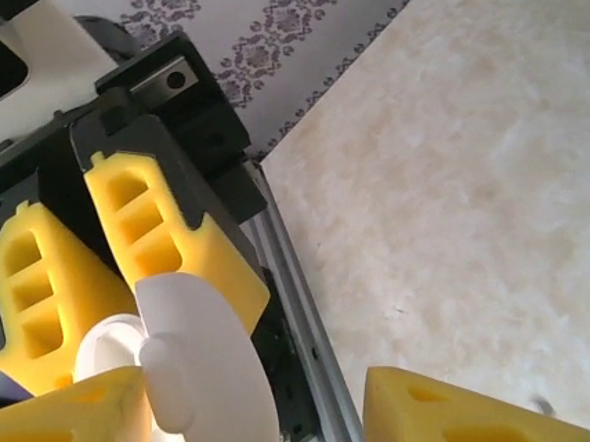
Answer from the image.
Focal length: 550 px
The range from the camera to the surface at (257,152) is 78.7 centimeters.
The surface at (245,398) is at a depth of 9.8 centimeters.
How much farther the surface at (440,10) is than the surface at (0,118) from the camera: 41.6 centimeters.
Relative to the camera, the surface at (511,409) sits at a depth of 7.7 centimeters.
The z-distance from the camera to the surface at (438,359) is 43.2 centimeters.
